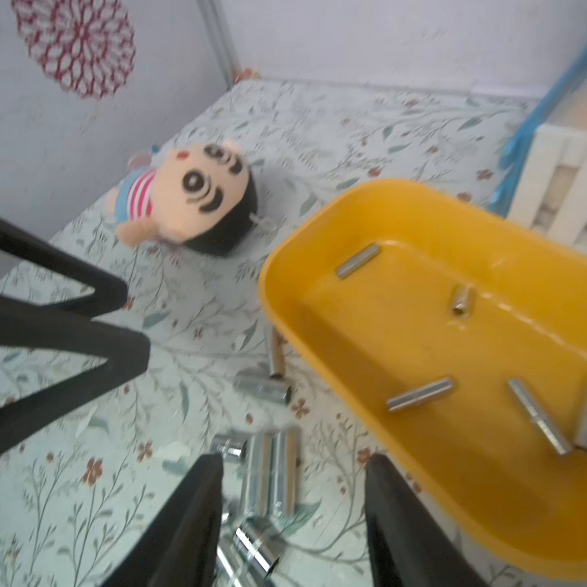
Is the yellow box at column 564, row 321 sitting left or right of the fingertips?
right
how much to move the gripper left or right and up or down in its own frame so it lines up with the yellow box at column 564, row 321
Move the gripper 0.19 metres right and 0.03 metres down.
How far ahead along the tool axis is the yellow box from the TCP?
It's 0.13 metres.
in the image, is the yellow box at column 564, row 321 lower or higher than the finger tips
The yellow box at column 564, row 321 is higher in the image.
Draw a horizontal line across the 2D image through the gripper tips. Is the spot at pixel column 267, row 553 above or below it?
The spot at pixel column 267, row 553 appears below the gripper tips in the 2D image.
